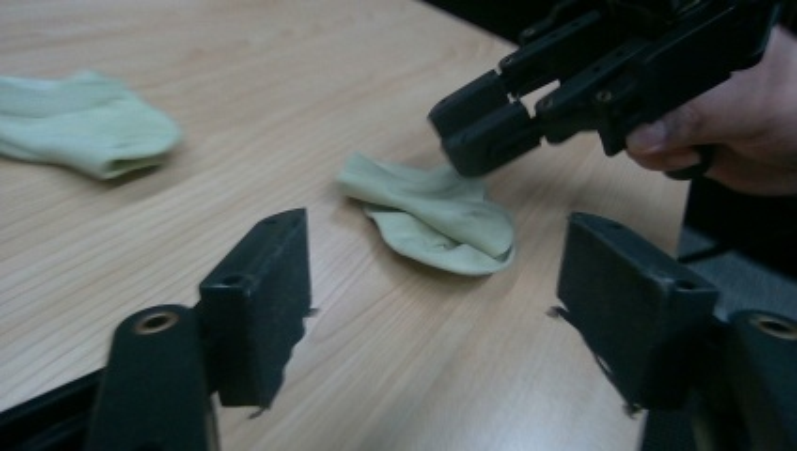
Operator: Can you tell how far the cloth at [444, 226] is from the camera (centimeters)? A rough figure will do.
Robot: I'd say 20 centimeters.
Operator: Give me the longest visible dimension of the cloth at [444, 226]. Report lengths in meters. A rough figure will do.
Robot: Best guess, 0.09 meters.
